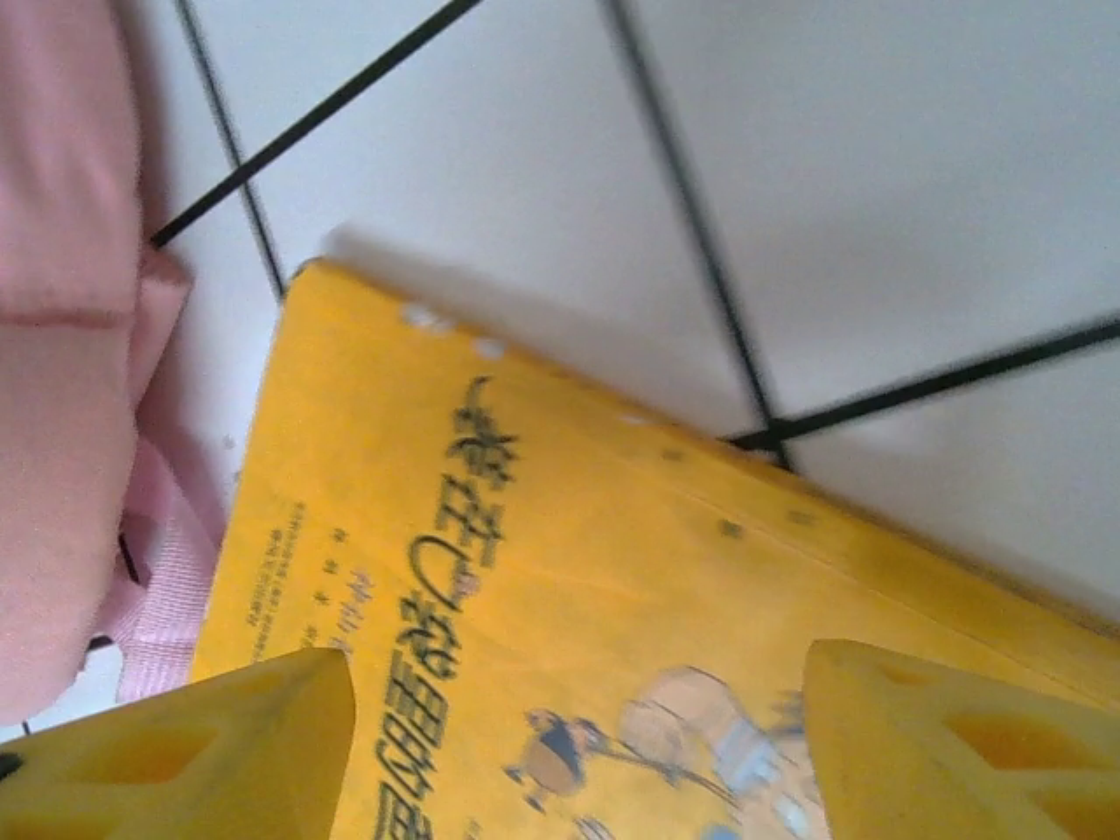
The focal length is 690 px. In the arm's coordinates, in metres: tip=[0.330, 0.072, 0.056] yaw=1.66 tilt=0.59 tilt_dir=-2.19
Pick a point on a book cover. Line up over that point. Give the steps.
Book cover: pixel (524, 578)
Where the gripper would land: (658, 605)
Error right in the image ~ -0.026 m
Error up in the image ~ 0.002 m
Image right, in the arm's axes = (cos(yaw), sin(yaw)) = (cos(1.66), sin(1.66)) = (-0.089, 0.996)
Image up, in the arm's axes = (-sin(yaw), cos(yaw)) = (-0.996, -0.089)
Move = error right * image right + error up * image up = -0.026 * (-0.089, 0.996) + 0.002 * (-0.996, -0.089) = (0.000, -0.026) m
Target = tip + move = (0.330, 0.072) + (0.000, -0.026) = (0.330, 0.046) m
Length of the move = sqrt(0.000**2 + (-0.026)**2) = 0.026 m
Lined up before moving (within 0.02 m)? 0.026 >= 0.02, so no
